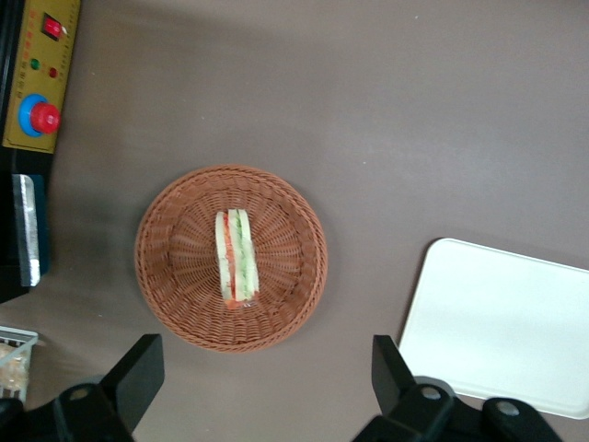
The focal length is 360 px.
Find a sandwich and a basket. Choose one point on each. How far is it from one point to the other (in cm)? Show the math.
Sandwich: at (236, 258), depth ≈ 50.7 cm
Basket: at (166, 276), depth ≈ 58.1 cm
Offset across the image ≈ 13.3 cm
Depth offset = 58.1 - 50.7 = 7.4 cm
Total distance = √(offset across the image² + depth offset²) = √(13.3² + 7.4²) = 15.2 cm
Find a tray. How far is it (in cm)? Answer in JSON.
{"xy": [506, 322], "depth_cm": 62.0}
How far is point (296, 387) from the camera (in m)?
0.637
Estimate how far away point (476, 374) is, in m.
0.634
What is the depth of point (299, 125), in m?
0.572
